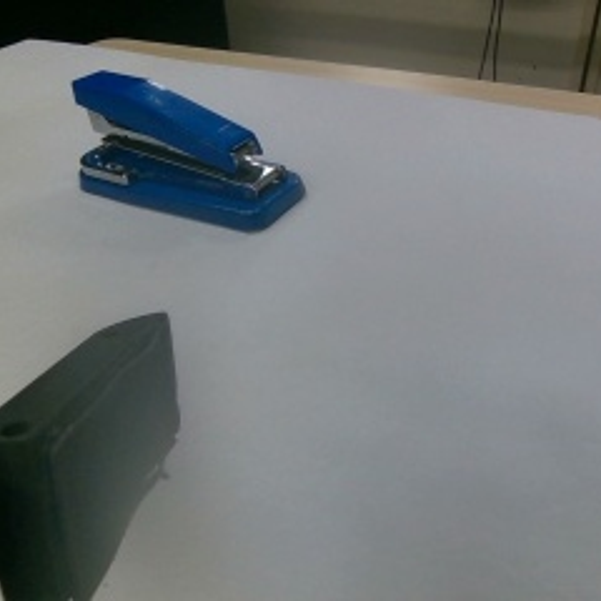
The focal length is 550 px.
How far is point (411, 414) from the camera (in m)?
0.18
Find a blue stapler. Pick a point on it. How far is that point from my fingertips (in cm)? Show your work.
Where the fingertips would meet: at (407, 331), depth ≈ 11.2 cm
Blue stapler: at (176, 164), depth ≈ 28.7 cm
Forward = object depth - fingertip depth = 28.7 - 11.2 = 17.5 cm
Right of the fingertips ≈ -10.8 cm
Down from the fingertips ≈ -7.8 cm
Total distance = √(forward² + right² + down²) = √(17.5² + (-10.8)² + (-7.8)²) = 22.0 cm
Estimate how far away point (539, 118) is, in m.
0.36
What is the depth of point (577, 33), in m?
1.32
